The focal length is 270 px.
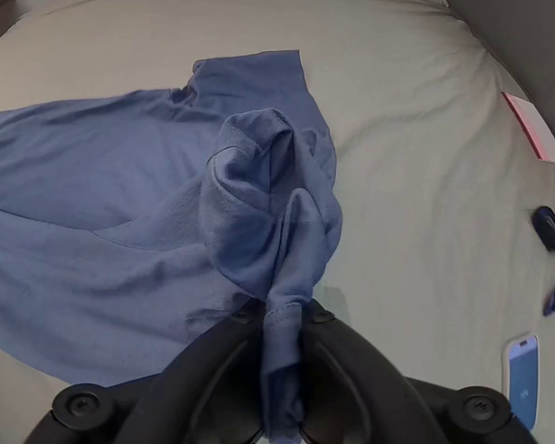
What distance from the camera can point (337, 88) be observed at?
0.372 metres

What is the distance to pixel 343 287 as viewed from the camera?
25.1cm

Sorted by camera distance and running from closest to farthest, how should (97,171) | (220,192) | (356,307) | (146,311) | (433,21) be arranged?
(220,192), (146,311), (356,307), (97,171), (433,21)

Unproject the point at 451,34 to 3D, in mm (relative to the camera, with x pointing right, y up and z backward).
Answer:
(539, 558, -551)

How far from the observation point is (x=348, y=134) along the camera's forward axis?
0.330 m

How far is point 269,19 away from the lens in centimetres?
46.5

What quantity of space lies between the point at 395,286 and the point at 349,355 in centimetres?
20.8

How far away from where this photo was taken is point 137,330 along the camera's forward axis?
0.700 ft

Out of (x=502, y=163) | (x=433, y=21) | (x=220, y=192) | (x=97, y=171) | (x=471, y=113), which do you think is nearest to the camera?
(x=220, y=192)

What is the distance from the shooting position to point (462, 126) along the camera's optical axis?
0.361 meters

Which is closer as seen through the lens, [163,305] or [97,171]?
[163,305]

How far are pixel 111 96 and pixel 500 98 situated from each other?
0.811m

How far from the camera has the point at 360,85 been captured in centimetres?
37.9

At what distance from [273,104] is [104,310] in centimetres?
31.5

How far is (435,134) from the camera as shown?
13.60 inches

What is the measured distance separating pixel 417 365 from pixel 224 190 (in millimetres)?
254

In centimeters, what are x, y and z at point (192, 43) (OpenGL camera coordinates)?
(-16.7, 33.6, -41.1)

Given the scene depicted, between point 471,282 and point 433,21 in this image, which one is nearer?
point 471,282

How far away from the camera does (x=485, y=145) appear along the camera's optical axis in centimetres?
34.8

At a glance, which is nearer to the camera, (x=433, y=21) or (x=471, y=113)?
(x=471, y=113)

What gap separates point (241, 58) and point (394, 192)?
0.956 ft

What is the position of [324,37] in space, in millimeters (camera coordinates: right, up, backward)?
(95, 372, -442)

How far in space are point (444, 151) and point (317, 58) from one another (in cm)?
27.0
